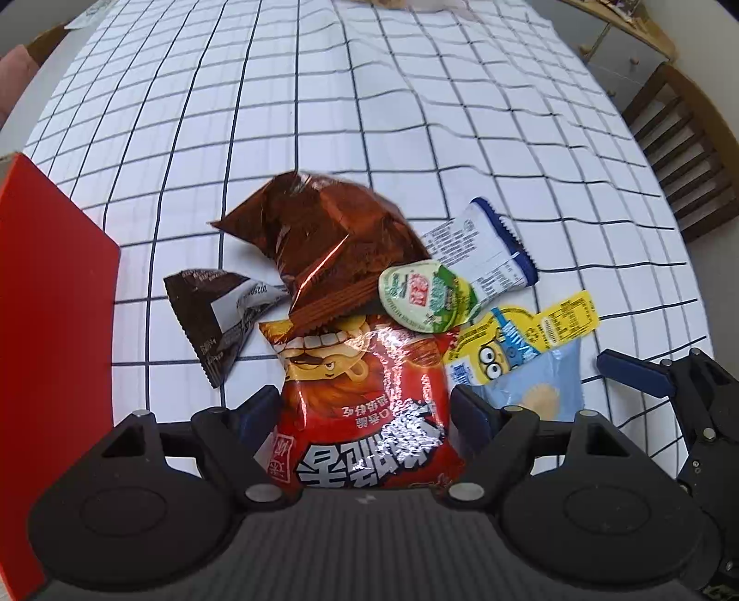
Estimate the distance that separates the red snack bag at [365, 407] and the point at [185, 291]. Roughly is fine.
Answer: I'd say 9 cm.
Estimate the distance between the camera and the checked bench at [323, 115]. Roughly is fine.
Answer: It's 22 cm away.
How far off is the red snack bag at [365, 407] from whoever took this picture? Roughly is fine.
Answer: Its depth is about 14 cm.
